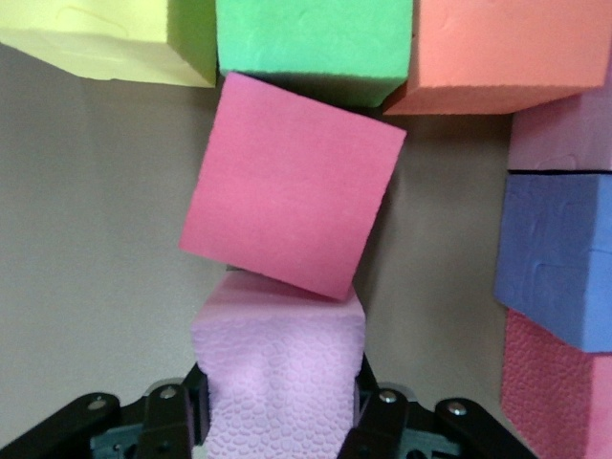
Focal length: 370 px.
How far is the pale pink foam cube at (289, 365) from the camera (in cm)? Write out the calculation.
Physical span ≈ 5.4 cm
Endpoints: (199, 365), (360, 365)
Span in pixels = 360 - 199 = 161 px
Depth = focal length * physical span / span in pixels = 370 * 5.4 / 161 = 12.4 cm
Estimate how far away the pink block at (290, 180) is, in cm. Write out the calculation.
Physical span ≈ 5.7 cm
Endpoints: (260, 273), (317, 102)
Span in pixels = sqrt((317 - 260)^2 + (273 - 102)^2) = 180 px
Depth = focal length * physical span / span in pixels = 370 * 5.7 / 180 = 11.7 cm
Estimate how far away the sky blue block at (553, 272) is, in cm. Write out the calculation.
Physical span ≈ 6.1 cm
Endpoints: (553, 175), (553, 332)
Span in pixels = 332 - 175 = 157 px
Depth = focal length * physical span / span in pixels = 370 * 6.1 / 157 = 14.4 cm
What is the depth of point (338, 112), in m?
0.114
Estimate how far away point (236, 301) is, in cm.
13.6
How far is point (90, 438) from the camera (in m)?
0.101
